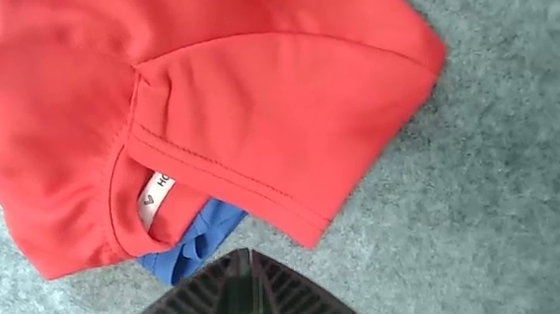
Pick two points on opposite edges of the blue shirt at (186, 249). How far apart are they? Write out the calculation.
Physical span ≈ 5.3 cm
Endpoints: (155, 275), (236, 208)
Apparent span = √((236 - 155)² + (275 - 208)²) = 105 px
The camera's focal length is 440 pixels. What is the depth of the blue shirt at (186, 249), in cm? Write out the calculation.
Distance = focal length · physical span / apparent span = 440 · 5.3 / 105 = 22.2 cm
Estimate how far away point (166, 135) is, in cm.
18.2
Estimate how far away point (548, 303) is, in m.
0.215
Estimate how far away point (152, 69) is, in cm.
16.1
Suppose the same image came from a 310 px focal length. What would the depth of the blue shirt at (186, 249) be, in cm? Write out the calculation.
Distance = focal length · physical span / apparent span = 310 · 5.3 / 105 = 15.6 cm
